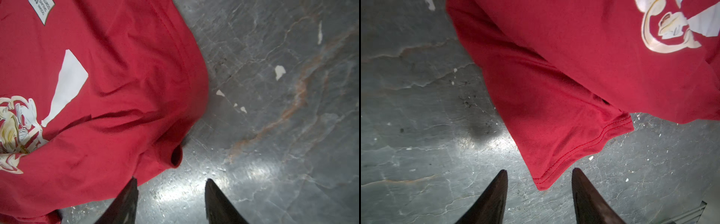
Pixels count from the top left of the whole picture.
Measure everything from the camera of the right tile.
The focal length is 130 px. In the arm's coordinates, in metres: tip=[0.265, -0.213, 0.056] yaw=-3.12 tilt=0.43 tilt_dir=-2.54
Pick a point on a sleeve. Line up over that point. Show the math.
Sleeve: pixel (555, 147)
Spot straight below the gripper: (524, 150)
Gap right in the image ≈ 0.036 m
Gap up in the image ≈ -0.004 m
Image right, in the arm's axes = (cos(yaw), sin(yaw)) = (cos(-3.12), sin(-3.12)) = (-1.000, -0.022)
Image up, in the arm's axes = (-sin(yaw), cos(yaw)) = (0.022, -1.000)
Move = gap right · image right + gap up · image up = 0.036 · (-1.000, -0.022) + (-0.004) · (0.022, -1.000) = (-0.036, 0.003) m
Target = tip + move = (0.265, -0.213) + (-0.036, 0.003) = (0.229, -0.210) m
Length of the move = √((-0.036)² + 0.003²) = 0.036 m
Lined up to begin with (within 0.02 m)? 0.036 ≥ 0.02, so no
